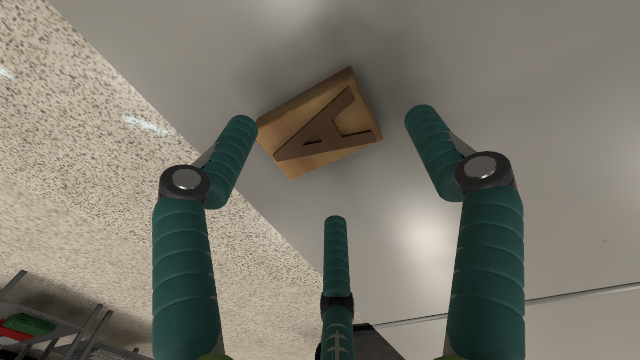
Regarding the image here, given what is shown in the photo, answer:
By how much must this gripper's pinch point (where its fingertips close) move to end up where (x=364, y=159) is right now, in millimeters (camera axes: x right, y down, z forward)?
(27, -11, 65)

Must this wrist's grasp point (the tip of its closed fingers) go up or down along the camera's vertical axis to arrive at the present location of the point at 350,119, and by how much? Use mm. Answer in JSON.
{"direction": "up", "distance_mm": 31}

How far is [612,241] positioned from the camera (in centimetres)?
24.6

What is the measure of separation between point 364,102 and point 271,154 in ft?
0.22

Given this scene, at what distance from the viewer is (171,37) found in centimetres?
14.5

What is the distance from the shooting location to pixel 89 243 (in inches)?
74.37

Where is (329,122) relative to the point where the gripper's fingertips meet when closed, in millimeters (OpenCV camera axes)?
(0, -29, 20)

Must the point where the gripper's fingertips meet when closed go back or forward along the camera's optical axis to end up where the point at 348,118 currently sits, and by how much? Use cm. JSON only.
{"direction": "forward", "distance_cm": 2.1}

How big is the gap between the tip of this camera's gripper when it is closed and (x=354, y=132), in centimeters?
3.9

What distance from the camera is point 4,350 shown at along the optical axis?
3701 millimetres

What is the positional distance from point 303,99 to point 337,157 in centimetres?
4.2

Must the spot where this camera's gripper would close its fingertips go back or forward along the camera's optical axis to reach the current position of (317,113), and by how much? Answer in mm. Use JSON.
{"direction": "forward", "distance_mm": 20}

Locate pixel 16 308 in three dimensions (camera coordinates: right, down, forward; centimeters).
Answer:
(-243.4, 103.1, 209.5)

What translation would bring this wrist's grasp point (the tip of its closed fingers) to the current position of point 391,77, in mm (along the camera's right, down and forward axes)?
(36, -56, 25)

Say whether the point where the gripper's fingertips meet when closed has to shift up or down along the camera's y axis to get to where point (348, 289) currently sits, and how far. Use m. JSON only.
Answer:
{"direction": "down", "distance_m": 0.058}

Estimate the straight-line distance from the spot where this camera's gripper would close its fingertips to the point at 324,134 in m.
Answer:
0.03

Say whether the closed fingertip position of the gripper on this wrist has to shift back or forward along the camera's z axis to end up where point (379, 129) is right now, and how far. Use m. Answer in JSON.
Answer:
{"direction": "forward", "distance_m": 0.029}

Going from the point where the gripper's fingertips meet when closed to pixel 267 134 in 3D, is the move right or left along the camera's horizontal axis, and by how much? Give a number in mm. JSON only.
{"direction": "left", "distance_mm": 38}

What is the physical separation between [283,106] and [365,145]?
56 millimetres

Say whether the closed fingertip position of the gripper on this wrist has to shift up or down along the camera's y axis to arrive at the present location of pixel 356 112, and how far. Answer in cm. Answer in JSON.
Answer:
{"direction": "up", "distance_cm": 3.4}
